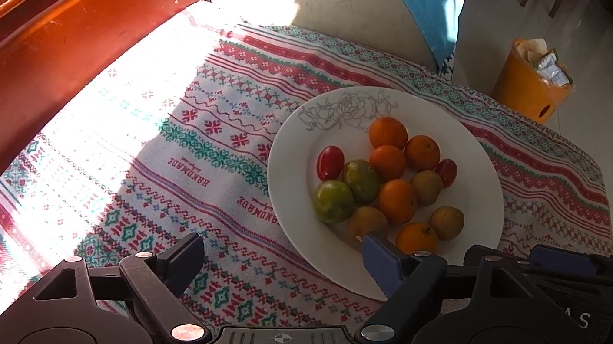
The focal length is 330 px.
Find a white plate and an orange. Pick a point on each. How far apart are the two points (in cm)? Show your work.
White plate: at (478, 164), depth ≈ 25.8 cm
Orange: at (397, 201), depth ≈ 21.5 cm
Offset across the image ≈ 10.1 cm
Depth offset = 25.8 − 21.5 = 4.3 cm
Straight-line distance = √(offset across the image² + depth offset²) = √(10.1² + 4.3²) = 11.0 cm
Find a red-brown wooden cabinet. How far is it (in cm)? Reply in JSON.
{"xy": [44, 34], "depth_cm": 21.6}
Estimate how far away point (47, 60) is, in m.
0.233
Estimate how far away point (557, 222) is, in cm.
23.2
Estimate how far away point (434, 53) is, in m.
0.327
